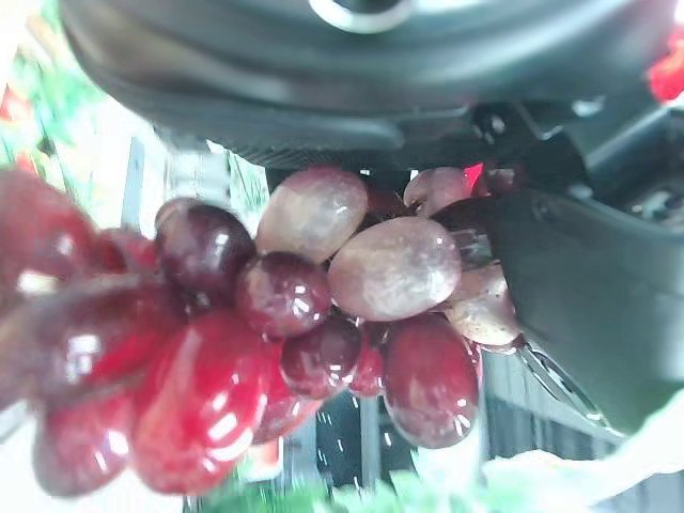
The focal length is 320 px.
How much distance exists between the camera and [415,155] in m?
0.062

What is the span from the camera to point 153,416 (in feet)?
0.181

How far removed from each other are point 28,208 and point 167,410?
51 millimetres

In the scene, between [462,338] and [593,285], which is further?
[462,338]

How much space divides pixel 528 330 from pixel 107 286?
8.2 cm

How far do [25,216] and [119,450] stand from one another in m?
0.049

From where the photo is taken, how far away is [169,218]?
69 millimetres

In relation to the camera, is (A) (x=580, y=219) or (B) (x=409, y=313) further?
(B) (x=409, y=313)

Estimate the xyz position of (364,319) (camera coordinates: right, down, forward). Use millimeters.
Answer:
(1, 11, 69)

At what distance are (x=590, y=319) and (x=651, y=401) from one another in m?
0.015

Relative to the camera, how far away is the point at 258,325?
6.3cm

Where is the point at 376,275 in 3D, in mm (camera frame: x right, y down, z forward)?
(4, 2, 65)

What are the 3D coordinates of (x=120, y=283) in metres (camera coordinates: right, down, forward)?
(-0.046, 0.003, 0.063)

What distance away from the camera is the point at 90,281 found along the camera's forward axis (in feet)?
0.206

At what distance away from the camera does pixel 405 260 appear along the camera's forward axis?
0.064 m

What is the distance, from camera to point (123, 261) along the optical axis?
71 millimetres

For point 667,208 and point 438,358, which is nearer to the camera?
point 667,208

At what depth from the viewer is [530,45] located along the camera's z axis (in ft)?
0.120

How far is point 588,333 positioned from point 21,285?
0.101 m

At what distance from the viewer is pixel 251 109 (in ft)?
0.149

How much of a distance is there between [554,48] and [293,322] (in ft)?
0.183
